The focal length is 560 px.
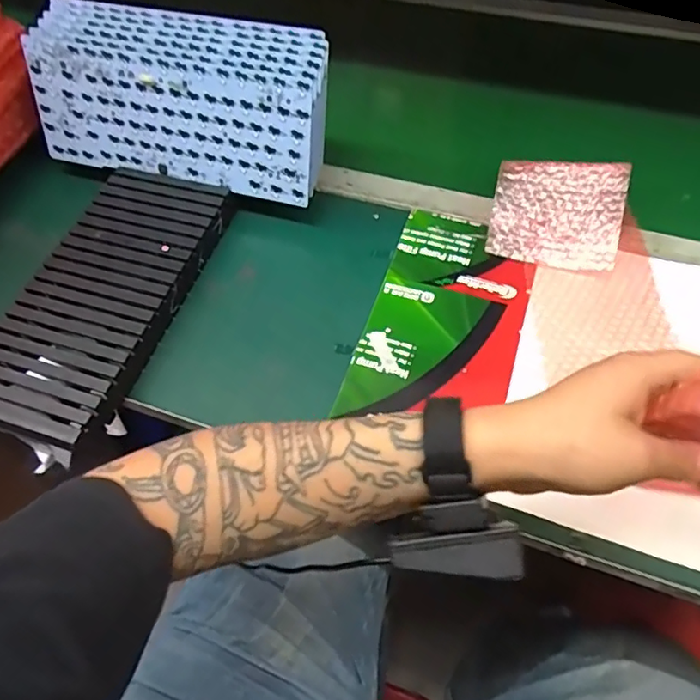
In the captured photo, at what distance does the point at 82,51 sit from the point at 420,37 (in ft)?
3.50

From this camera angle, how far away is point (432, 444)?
0.997 ft

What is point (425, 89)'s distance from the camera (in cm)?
154.7

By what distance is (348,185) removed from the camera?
0.63 meters

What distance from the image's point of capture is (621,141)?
1.59m

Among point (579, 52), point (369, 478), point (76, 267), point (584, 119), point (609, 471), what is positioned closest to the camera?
point (609, 471)

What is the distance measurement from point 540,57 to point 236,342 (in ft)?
4.42

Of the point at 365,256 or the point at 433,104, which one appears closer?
the point at 365,256

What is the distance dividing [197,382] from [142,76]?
31.2 centimetres

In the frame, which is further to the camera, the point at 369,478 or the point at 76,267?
the point at 76,267

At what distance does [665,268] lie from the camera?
551 mm

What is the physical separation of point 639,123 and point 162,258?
1481 millimetres

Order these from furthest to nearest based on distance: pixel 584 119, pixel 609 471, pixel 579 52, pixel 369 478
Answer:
1. pixel 584 119
2. pixel 579 52
3. pixel 369 478
4. pixel 609 471

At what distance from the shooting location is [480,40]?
1.46 m

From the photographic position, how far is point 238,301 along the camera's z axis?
528 millimetres

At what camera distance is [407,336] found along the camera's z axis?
1.687 ft

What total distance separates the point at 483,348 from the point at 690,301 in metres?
0.20

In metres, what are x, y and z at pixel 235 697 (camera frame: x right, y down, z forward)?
(-0.095, 0.290, 0.455)

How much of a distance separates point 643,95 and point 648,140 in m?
0.13

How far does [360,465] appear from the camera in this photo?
1.028 ft

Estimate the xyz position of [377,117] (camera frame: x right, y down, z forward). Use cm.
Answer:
(7.7, -65.9, 159.0)

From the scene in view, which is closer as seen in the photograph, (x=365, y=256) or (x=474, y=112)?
(x=365, y=256)

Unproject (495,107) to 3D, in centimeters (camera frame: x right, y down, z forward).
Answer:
(41.1, -68.7, 160.8)
